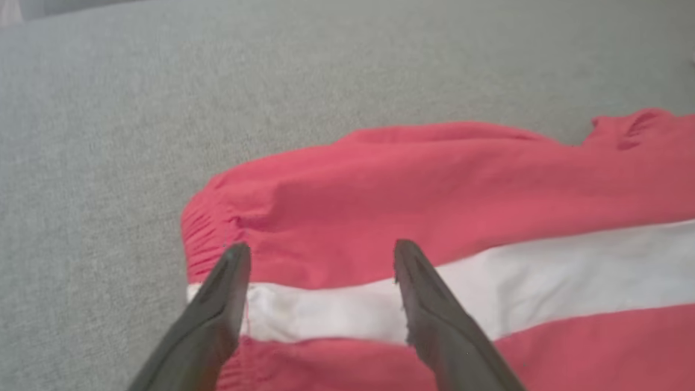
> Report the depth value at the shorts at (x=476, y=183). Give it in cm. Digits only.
14.8
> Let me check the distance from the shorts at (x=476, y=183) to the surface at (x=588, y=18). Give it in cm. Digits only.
29.0
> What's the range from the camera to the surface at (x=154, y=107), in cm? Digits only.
20.2
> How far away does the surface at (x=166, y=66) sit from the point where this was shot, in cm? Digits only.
22.6
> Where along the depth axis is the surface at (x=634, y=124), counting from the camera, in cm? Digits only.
20.2
